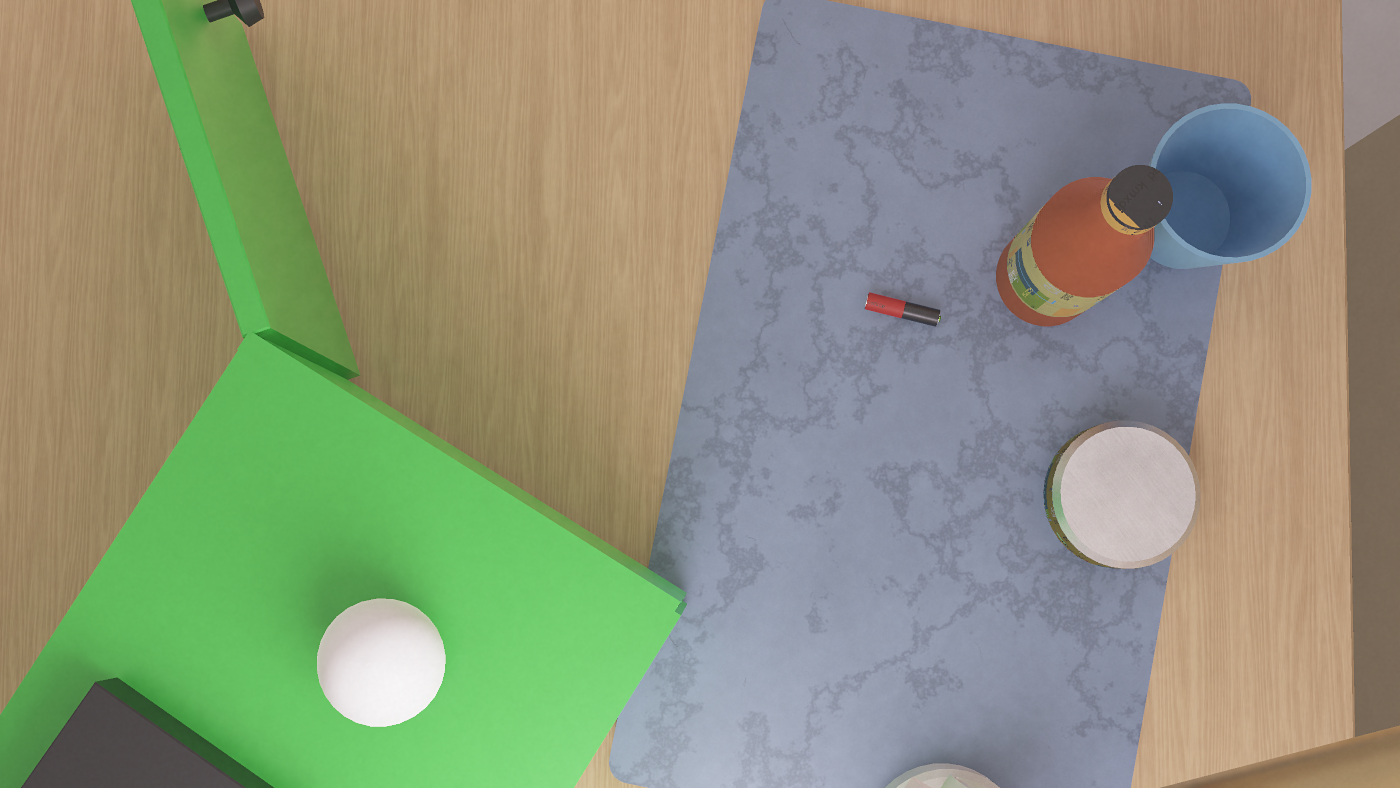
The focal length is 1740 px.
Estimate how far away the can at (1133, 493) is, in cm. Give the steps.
True size ≈ 8.8 cm
Edge pixels: (1044, 502), (1199, 487)
Size in pixels = √((1199 − 1044)² + (502 − 487)²) = 156 px
Distance from the camera = focal length × true size / size in pixels = 1740 × 8.8 / 156 = 98.2 cm
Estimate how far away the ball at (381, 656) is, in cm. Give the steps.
True size ≈ 5.5 cm
Edge pixels: (381, 599), (381, 726)
Size in pixels = 726 − 599 = 127 px
Distance from the camera = focal length × true size / size in pixels = 1740 × 5.5 / 127 = 75.4 cm
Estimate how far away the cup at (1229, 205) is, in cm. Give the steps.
True size ≈ 9.4 cm
Edge pixels: (1228, 103), (1231, 263)
Size in pixels = √((1231 − 1228)² + (263 − 103)²) = 160 px
Distance from the camera = focal length × true size / size in pixels = 1740 × 9.4 / 160 = 102.2 cm
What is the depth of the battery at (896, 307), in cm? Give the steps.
True size ≈ 4.5 cm
Edge pixels: (866, 300), (940, 318)
Size in pixels = √((940 − 866)² + (318 − 300)²) = 76 px
Distance from the camera = focal length × true size / size in pixels = 1740 × 4.5 / 76 = 103.0 cm
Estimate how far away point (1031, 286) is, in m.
0.960
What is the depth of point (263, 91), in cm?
104.7
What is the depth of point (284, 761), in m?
0.803
